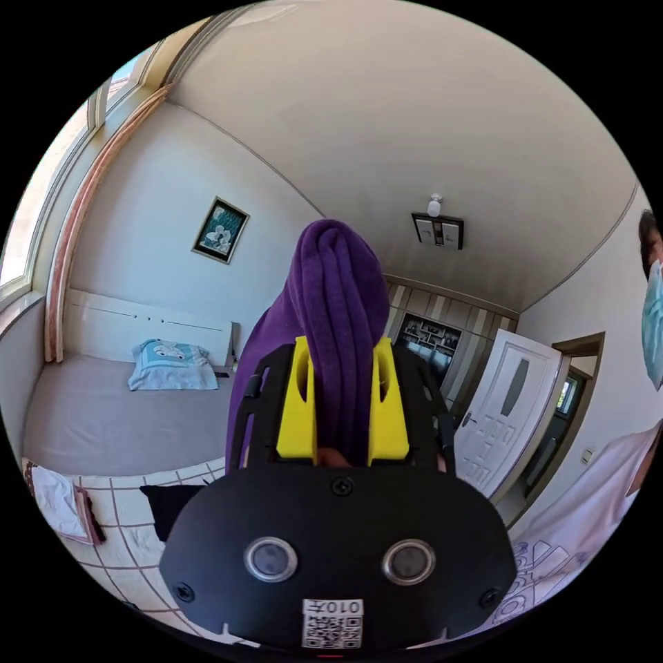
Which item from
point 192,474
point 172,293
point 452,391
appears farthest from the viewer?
point 452,391

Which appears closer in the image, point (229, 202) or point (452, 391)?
point (229, 202)

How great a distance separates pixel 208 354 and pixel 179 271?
1.054 meters

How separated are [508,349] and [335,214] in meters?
3.131

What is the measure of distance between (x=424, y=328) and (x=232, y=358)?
397.9 cm

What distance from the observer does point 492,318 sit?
322.3cm

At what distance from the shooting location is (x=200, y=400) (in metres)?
1.463

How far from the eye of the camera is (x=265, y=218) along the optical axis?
2.297 meters

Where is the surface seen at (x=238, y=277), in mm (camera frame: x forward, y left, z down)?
(2243, 1229, -789)

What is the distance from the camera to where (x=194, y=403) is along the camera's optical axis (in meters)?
1.372

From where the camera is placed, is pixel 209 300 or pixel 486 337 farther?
pixel 486 337

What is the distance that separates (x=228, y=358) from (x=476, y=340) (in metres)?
4.542

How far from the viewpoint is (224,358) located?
2.295 meters

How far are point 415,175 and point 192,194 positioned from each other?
2317 mm

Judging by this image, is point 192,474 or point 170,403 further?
point 170,403

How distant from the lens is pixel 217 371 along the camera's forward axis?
2115mm

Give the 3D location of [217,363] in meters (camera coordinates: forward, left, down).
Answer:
(2.224, 1.498, 0.318)

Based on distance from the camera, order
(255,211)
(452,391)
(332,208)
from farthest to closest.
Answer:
(452,391)
(332,208)
(255,211)

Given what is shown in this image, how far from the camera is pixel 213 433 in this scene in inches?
46.70

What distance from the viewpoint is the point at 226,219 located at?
1872 millimetres

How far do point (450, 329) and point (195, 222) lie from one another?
15.908ft

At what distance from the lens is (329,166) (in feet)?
5.502

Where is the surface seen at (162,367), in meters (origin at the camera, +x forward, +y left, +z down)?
(1.343, 1.568, 0.263)
